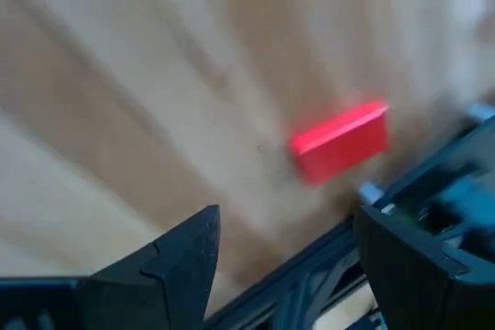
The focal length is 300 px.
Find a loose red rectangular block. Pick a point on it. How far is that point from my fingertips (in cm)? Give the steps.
Where the fingertips would meet: at (291, 216), depth ≈ 10.9 cm
Loose red rectangular block: at (341, 140), depth ≈ 18.1 cm
Forward = object depth − fingertip depth = 18.1 − 10.9 = 7.2 cm
Right of the fingertips ≈ 3.7 cm
Down from the fingertips ≈ -3.4 cm
Straight-line distance = √(forward² + right² + down²) = √(7.2² + 3.7² + (-3.4)²) = 8.8 cm
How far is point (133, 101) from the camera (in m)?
0.138
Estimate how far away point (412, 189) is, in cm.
21.3
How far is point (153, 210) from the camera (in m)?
0.174
